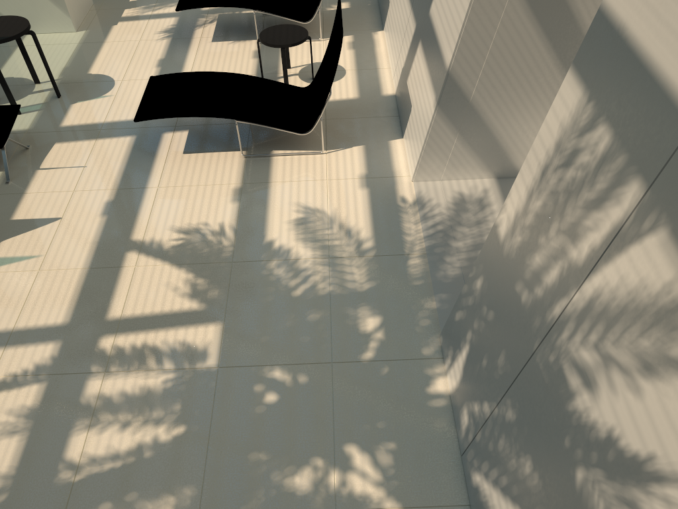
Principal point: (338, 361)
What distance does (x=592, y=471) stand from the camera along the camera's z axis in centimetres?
230

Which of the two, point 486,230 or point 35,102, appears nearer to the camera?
point 486,230

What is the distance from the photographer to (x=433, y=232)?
504 centimetres

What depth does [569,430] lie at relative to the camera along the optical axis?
2.48 m

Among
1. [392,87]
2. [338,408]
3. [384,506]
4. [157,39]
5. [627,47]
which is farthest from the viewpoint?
[157,39]

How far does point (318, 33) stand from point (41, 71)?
356 cm

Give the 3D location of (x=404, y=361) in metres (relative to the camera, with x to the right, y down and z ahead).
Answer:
(0.47, 0.00, 4.15)

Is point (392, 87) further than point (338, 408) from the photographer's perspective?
Yes

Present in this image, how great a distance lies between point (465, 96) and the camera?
4877 millimetres

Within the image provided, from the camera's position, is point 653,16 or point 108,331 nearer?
point 653,16

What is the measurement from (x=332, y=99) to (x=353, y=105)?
274 mm

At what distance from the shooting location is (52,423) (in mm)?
3909

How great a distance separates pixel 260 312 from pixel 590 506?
2897 mm

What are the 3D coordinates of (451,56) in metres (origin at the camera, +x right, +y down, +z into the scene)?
(0.90, -2.46, 4.65)

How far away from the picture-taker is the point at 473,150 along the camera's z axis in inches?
208

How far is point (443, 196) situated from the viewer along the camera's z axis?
5357 mm

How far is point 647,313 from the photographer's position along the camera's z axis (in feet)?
6.79

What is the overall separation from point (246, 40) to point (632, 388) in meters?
7.37

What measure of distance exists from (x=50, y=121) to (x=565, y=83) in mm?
5816

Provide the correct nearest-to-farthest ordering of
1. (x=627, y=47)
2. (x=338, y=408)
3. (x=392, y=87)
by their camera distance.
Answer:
(x=627, y=47)
(x=338, y=408)
(x=392, y=87)

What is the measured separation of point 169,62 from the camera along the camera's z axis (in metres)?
7.28

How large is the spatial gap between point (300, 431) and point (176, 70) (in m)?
5.54

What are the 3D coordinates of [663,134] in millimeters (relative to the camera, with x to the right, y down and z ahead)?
(1169, -819, 2077)
